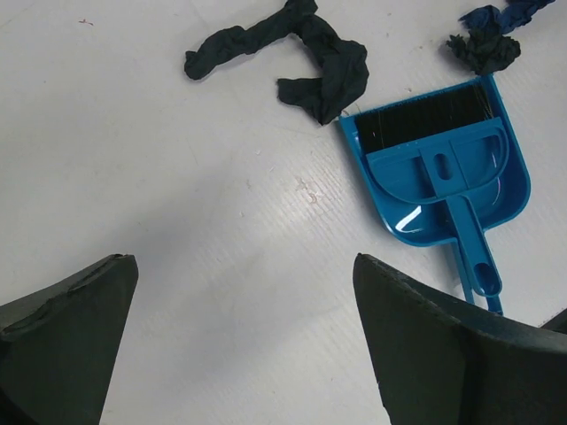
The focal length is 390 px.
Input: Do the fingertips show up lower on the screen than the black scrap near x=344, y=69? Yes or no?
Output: Yes.
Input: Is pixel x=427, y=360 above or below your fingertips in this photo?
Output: Below.
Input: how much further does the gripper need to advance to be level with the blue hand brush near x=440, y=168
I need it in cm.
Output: 13.7
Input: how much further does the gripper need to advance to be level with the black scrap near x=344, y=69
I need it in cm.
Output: 19.0
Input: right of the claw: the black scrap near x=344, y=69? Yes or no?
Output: Yes.
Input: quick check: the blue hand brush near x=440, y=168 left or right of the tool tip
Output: right
